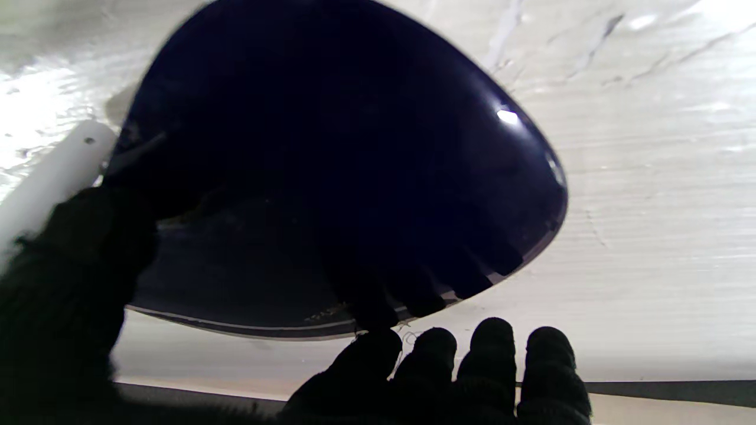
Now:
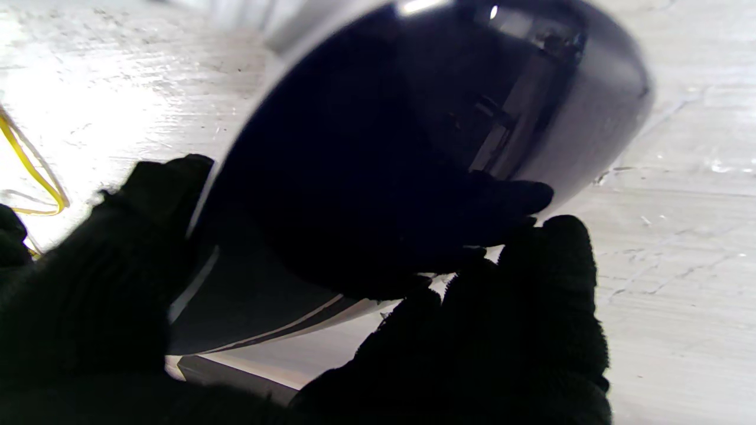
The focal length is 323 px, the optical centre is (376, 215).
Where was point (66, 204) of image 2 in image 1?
out of view
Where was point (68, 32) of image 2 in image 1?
out of view
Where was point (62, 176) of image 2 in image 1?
out of view
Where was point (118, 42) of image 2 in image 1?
out of view
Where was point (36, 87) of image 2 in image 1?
out of view
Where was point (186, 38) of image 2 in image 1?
out of view
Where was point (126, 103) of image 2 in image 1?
out of view
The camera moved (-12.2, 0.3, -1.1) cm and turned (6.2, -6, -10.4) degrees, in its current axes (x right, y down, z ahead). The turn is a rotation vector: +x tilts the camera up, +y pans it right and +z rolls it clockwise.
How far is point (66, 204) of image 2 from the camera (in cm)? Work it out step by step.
In image 1: out of view, so can't triangulate
Estimated depth: about 25.8 cm
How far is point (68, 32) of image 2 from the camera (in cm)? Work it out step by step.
In image 1: out of view, so can't triangulate
Estimated depth: about 14.5 cm
